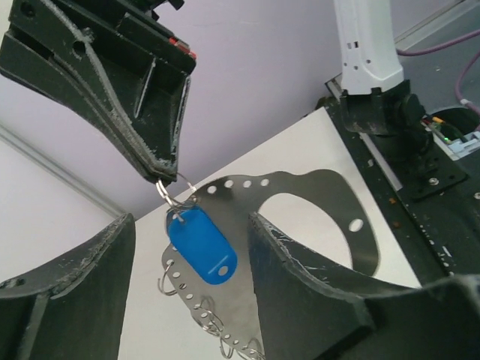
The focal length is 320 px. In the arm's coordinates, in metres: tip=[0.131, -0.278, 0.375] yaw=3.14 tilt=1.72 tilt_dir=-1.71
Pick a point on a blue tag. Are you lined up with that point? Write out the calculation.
Blue tag: pixel (200, 243)
Going straight down, the gripper lands: below the picture
Gap right in the picture: about -0.009 m
Gap up in the picture: about 0.001 m
Picture right, in the arm's axes = (cos(yaw), sin(yaw)) = (cos(3.14), sin(3.14)) = (-1.000, 0.002)
Picture up, in the arm's axes = (-sin(yaw), cos(yaw)) = (-0.002, -1.000)
Move = gap right * picture right + gap up * picture up = -0.009 * (-1.000, 0.002) + 0.001 * (-0.002, -1.000) = (0.009, -0.001) m
Target = tip + move = (0.131, -0.278) + (0.009, -0.001) = (0.140, -0.279) m
Distance to move = sqrt(0.009^2 + (-0.001)^2) = 0.009 m
Lined up (within 0.02 m)? 0.009 < 0.02, so yes
